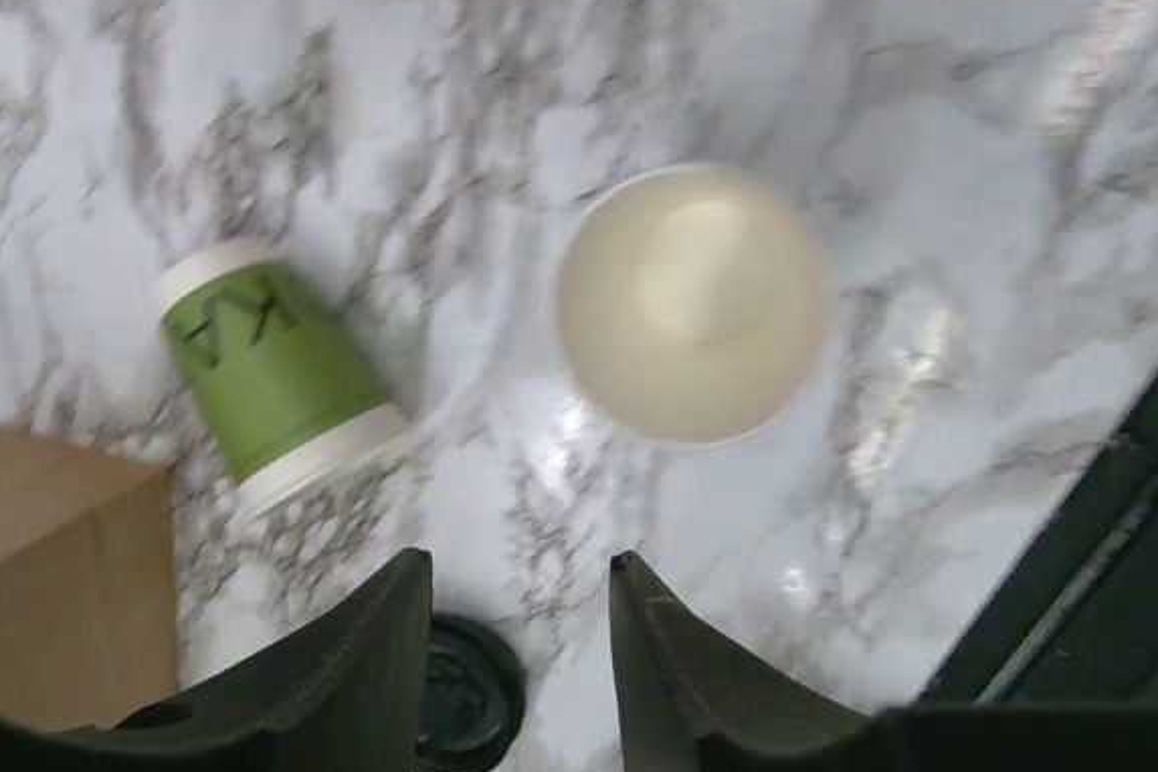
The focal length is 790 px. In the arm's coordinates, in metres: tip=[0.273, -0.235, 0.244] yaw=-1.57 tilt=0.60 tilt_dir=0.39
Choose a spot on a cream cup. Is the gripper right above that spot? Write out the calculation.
Cream cup: at (694, 304)
Where the gripper would land: (628, 409)
Offset right in the picture ≈ 0.011 m
Offset up in the picture ≈ 0.023 m
Picture right, in the arm's axes = (cos(yaw), sin(yaw)) = (cos(-1.57), sin(-1.57)) = (0.001, -1.000)
Picture up, in the arm's axes = (-sin(yaw), cos(yaw)) = (1.000, 0.001)
Move = offset right × picture right + offset up × picture up = 0.011 × (0.001, -1.000) + 0.023 × (1.000, 0.001) = (0.023, -0.011) m
Goal = tip + move = (0.273, -0.235) + (0.023, -0.011) = (0.296, -0.246) m
Distance to move = √(0.023² + (-0.011)²) = 0.025 m
Lined up (within 0.02 m)? 0.025 ≥ 0.02, so no
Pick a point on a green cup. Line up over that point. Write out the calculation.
Green cup: at (279, 378)
Where the gripper would land: (628, 409)
Offset right in the picture ≈ -0.155 m
Offset up in the picture ≈ -0.005 m (as if seen from straight overhead; perspective puts the point's pixel above the landing spot)
Picture right, in the arm's axes = (cos(yaw), sin(yaw)) = (cos(-1.57), sin(-1.57)) = (0.001, -1.000)
Picture up, in the arm's axes = (-sin(yaw), cos(yaw)) = (1.000, 0.001)
Move = offset right × picture right + offset up × picture up = -0.155 × (0.001, -1.000) + (-0.005) × (1.000, 0.001) = (-0.005, 0.155) m
Goal = tip + move = (0.273, -0.235) + (-0.005, 0.155) = (0.268, -0.080) m
Distance to move = √((-0.005)² + 0.155²) = 0.155 m
Lined up to begin with (within 0.02 m)? 0.155 ≥ 0.02, so no
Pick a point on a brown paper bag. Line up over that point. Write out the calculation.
Brown paper bag: at (23, 560)
Where the gripper would land: (628, 409)
Offset right in the picture ≈ -0.275 m
Offset up in the picture ≈ -0.087 m
Picture right, in the arm's axes = (cos(yaw), sin(yaw)) = (cos(-1.57), sin(-1.57)) = (0.001, -1.000)
Picture up, in the arm's axes = (-sin(yaw), cos(yaw)) = (1.000, 0.001)
Move = offset right × picture right + offset up × picture up = -0.275 × (0.001, -1.000) + (-0.087) × (1.000, 0.001) = (-0.087, 0.275) m
Goal = tip + move = (0.273, -0.235) + (-0.087, 0.275) = (0.186, 0.040) m
Distance to move = √((-0.087)² + 0.275²) = 0.288 m
Lined up to begin with (within 0.02 m)? 0.288 ≥ 0.02, so no
